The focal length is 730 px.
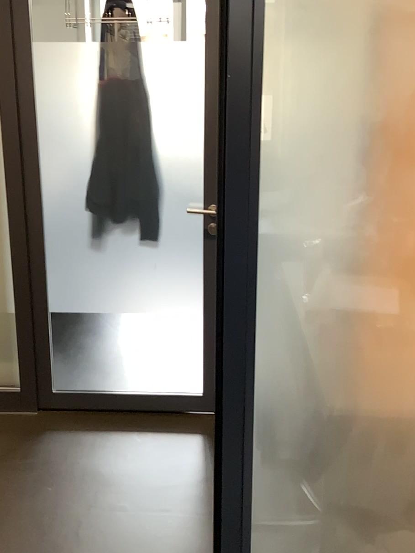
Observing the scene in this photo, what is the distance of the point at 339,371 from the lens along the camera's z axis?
215 centimetres

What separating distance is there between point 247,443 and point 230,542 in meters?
0.23

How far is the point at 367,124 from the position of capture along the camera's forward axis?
54.7 inches

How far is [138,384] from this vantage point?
379 centimetres

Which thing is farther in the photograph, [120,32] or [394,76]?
[120,32]

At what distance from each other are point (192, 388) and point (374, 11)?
2.56 metres

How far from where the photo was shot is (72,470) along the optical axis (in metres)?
3.04

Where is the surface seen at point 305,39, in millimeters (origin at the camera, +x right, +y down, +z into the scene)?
(180, -437, 1355)

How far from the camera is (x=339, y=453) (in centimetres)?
158

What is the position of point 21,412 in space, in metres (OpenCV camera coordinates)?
(-0.92, 0.67, 3.57)

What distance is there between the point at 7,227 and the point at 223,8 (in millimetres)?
2321

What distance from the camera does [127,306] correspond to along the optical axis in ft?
11.4

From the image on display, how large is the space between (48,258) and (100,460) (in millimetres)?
964

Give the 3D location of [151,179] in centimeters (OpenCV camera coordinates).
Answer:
(-26, -44, 333)

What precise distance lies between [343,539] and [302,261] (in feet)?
2.09

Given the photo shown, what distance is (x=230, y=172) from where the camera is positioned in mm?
1367

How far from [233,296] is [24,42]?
2173 millimetres

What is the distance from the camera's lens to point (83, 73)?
126 inches

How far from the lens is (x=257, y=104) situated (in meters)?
1.37
